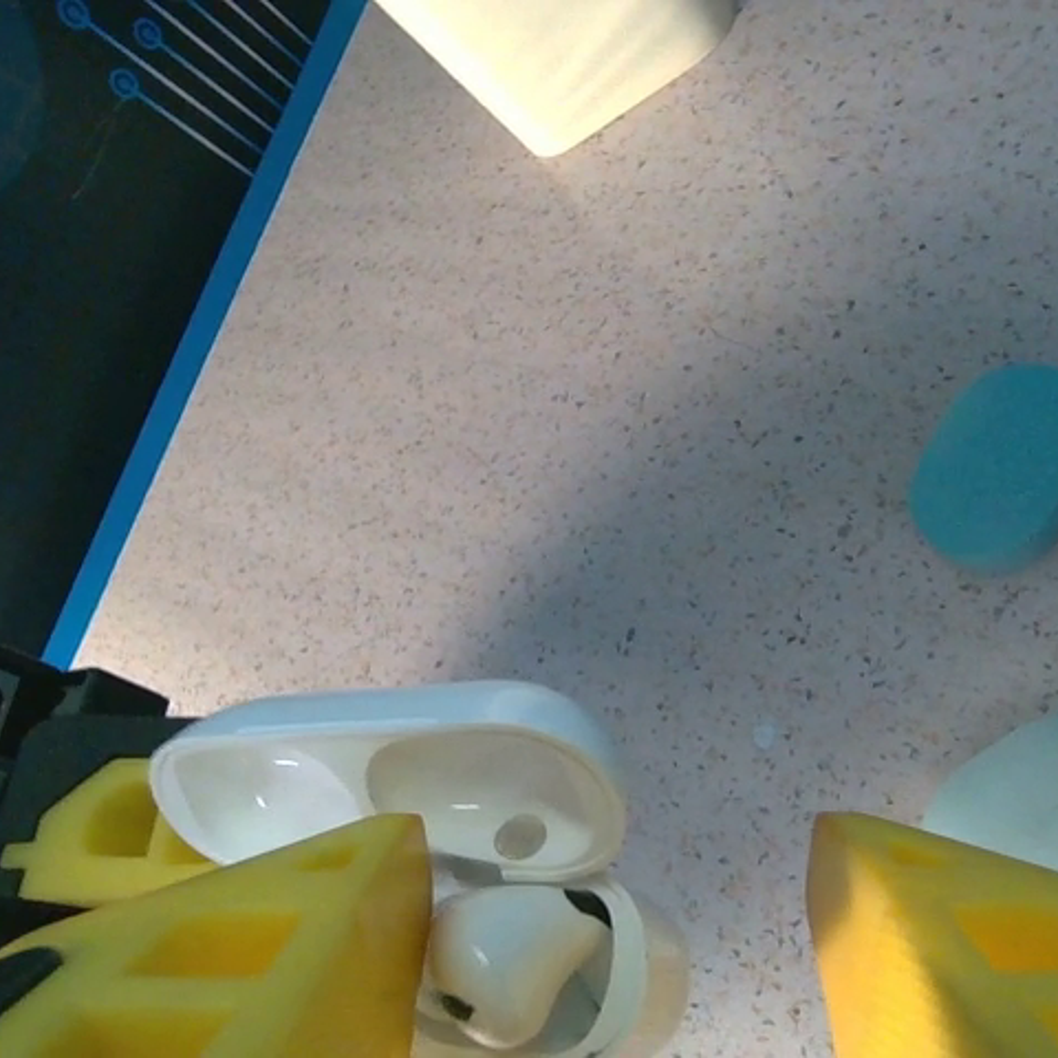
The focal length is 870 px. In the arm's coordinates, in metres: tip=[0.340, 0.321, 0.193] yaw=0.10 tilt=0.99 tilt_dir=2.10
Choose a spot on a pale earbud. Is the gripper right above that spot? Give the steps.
Pale earbud: at (505, 942)
Where the gripper would land: (617, 858)
Gap right in the picture ~ -0.009 m
Gap up in the picture ~ -0.008 m
Picture right, in the arm's axes = (cos(yaw), sin(yaw)) = (cos(0.10), sin(0.10)) = (0.995, 0.100)
Picture up, in the arm's axes = (-sin(yaw), cos(yaw)) = (-0.100, 0.995)
Move = gap right * picture right + gap up * picture up = -0.009 * (0.995, 0.100) + (-0.008) * (-0.100, 0.995) = (-0.008, -0.009) m
New position = tip + move = (0.340, 0.321) + (-0.008, -0.009) = (0.332, 0.312) m
Distance to move = sqrt((-0.008)**2 + (-0.009)**2) = 0.012 m
Lined up (within 0.02 m)? 0.012 < 0.02, so yes
